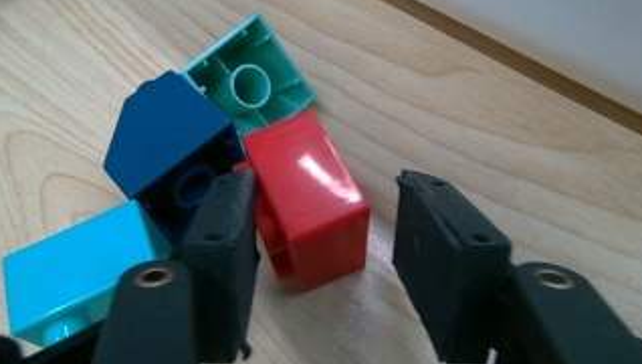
(1) Give me the range from the camera to the red brick at pixel 313,201. In meters, please. Just the number.
Solution: 0.085
(2) Tell me how far into the scene the surface at 529,330 sits, measured from the camera. In meters, please. Just the number.
Solution: 0.060
(3) I need to know: is the green brick at pixel 253,75 over 0.3m from the camera? True or false?
Solution: False
(4) The dark blue brick at pixel 166,136 — depth? In meters, please. Just the number.
Solution: 0.107
(5) The surface at 525,108 and the light blue brick at pixel 71,274: which of them is farther from the lens?
Solution: surface at 525,108
(6) What's the distance from my viewpoint to the surface at 501,223? In meters, please. Just the number.
Solution: 0.124
(7) Estimate the distance from the camera to the surface at 53,227. In meters, please. Just the number.
Solution: 0.131
(8) Not the pixel distance, the real one: how far is the light blue brick at pixel 71,274 from the surface at 620,13? In meters, please. Just the number.
Solution: 0.144
